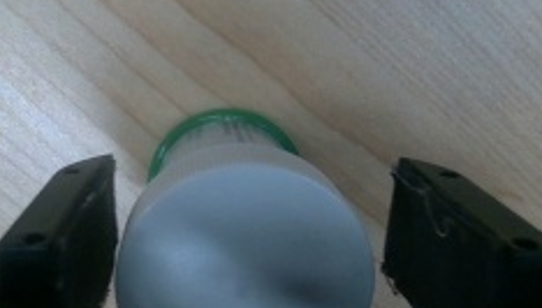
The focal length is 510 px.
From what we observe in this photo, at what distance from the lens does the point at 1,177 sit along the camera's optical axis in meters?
0.120

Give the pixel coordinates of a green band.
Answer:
(225,119)

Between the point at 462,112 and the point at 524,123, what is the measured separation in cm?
1.7

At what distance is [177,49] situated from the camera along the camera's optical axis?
119 millimetres

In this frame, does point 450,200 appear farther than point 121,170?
No

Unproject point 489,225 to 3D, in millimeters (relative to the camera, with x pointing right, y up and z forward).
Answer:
(31, -10, 76)

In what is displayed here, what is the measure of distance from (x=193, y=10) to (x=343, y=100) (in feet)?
0.140

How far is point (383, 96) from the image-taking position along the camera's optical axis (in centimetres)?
13.0

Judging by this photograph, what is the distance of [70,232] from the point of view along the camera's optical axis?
6.7 centimetres

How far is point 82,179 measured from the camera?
0.266ft

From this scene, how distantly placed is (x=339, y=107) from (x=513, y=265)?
2.58 inches

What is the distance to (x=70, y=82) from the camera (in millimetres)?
117

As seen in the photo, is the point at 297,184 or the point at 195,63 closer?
the point at 297,184

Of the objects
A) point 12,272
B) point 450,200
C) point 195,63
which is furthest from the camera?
point 195,63

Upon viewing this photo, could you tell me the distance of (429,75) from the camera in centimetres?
13.0

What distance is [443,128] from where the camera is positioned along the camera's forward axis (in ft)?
0.440

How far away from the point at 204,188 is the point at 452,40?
0.089 m

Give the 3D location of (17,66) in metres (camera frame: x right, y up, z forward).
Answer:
(-0.060, 0.021, 0.114)
